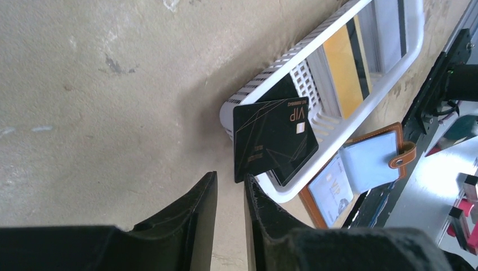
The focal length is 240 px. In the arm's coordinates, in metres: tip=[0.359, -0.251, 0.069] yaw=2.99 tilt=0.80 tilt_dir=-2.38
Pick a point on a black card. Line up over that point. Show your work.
Black card: pixel (271, 122)
Going straight down, the gripper lands at: (194, 153)
Offset right in the image ≈ 0.046 m
Offset up in the image ≈ 0.027 m
Image right, in the arm's axes = (cos(yaw), sin(yaw)) = (cos(2.99), sin(2.99)) = (-0.989, 0.151)
Image up, in the arm's axes = (-sin(yaw), cos(yaw)) = (-0.151, -0.989)
Move = offset right × image right + offset up × image up = 0.046 × (-0.989, 0.151) + 0.027 × (-0.151, -0.989) = (-0.050, -0.020) m
New position = tip + move = (0.359, -0.251) + (-0.050, -0.020) = (0.309, -0.271) m
Length of the move = √((-0.050)² + (-0.020)²) = 0.054 m
Lined up before moving (within 0.02 m)? 0.054 ≥ 0.02, so no
